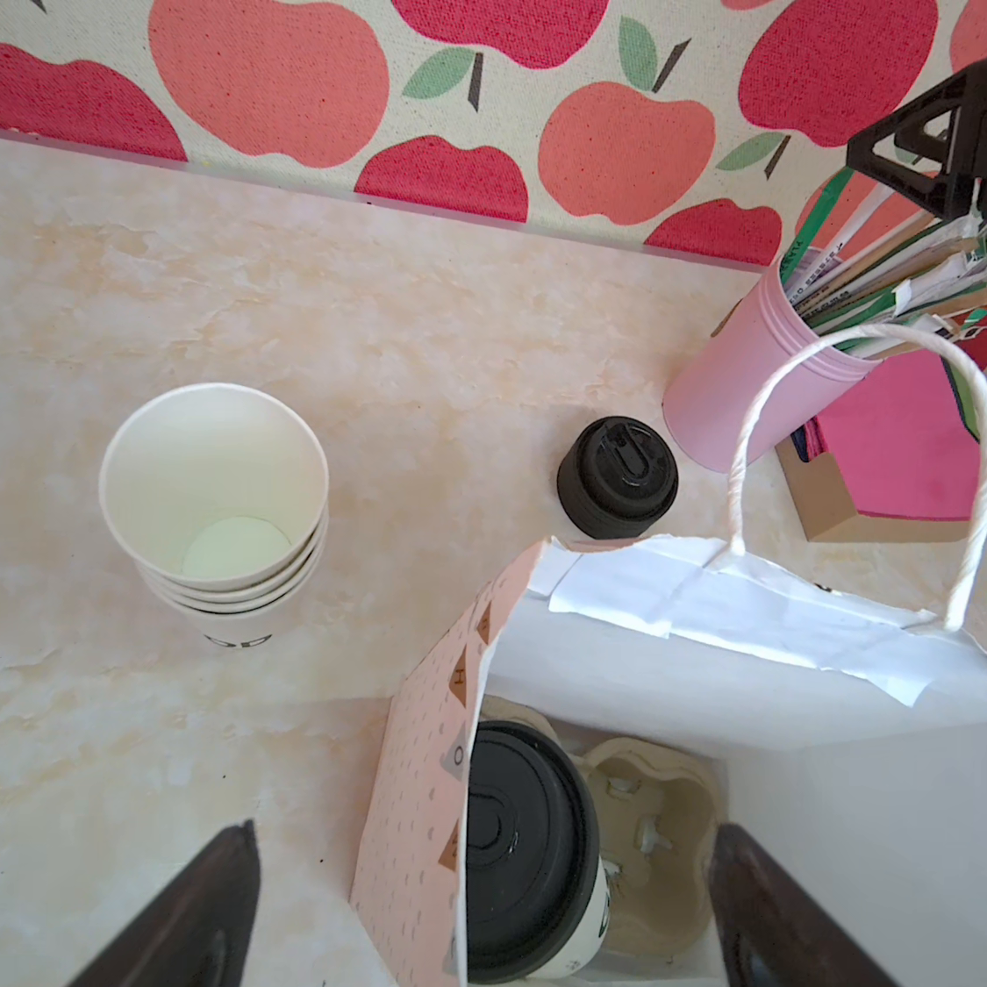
### how much further does the gripper need to advance to be level with the black lid at 520,847
(1) 5 inches
(2) 3 inches
2

### Tell me whether the black lid at 520,847 is left or right of the end effector.
(1) right
(2) left
1

